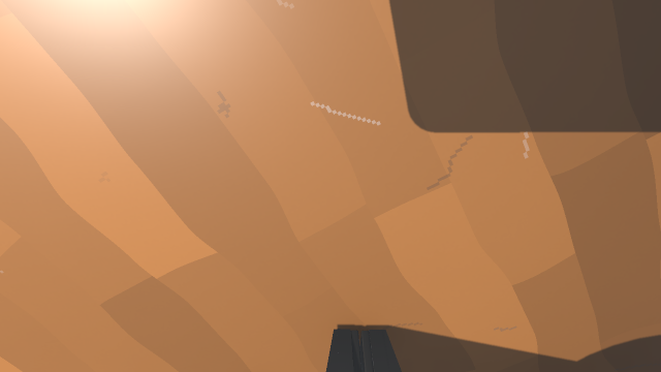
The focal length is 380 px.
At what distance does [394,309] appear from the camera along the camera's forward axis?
9.5cm

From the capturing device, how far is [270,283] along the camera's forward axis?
9.1 cm

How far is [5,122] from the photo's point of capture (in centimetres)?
7.2

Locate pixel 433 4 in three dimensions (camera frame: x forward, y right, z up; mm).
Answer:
(64, 18, 31)

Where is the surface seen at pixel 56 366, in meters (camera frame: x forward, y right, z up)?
(0.102, -0.075, -0.049)

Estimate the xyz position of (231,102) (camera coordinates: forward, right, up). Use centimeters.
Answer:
(7.1, -1.9, 1.6)

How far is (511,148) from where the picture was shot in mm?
76

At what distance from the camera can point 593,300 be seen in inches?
3.74

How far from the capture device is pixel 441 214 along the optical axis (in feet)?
0.272

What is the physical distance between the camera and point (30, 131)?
0.238 feet

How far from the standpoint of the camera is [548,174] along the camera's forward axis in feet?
0.259

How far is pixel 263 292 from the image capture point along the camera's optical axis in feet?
0.302
